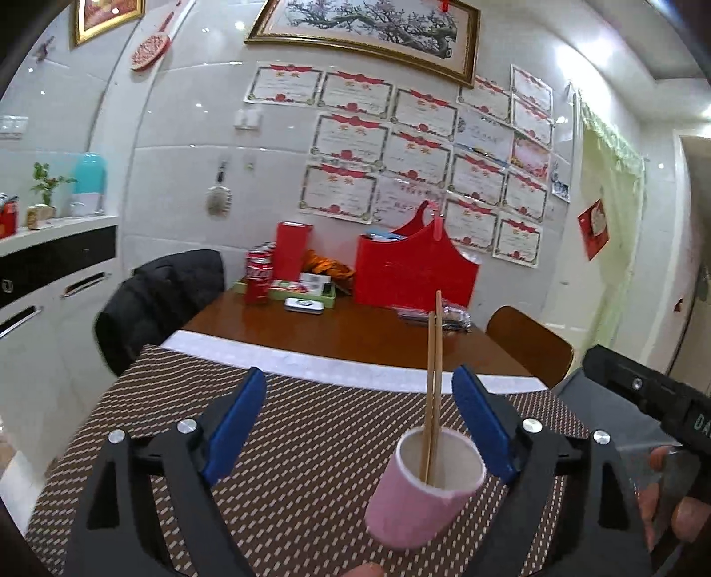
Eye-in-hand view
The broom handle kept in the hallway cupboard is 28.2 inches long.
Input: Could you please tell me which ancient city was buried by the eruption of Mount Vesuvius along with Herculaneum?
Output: Pompeii was buried by the eruption of Mount Vesuvius in AD 79.
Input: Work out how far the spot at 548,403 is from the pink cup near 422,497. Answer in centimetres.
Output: about 48 cm
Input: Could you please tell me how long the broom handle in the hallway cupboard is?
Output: The broom handle is 28.2 inches long.
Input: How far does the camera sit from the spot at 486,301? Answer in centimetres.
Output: about 114 cm
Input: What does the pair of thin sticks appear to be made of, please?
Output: The sticks appear to be made of wood or bamboo.
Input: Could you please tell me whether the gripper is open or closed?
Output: It is open.
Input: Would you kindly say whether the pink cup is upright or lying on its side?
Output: The pink cup is standing upright.
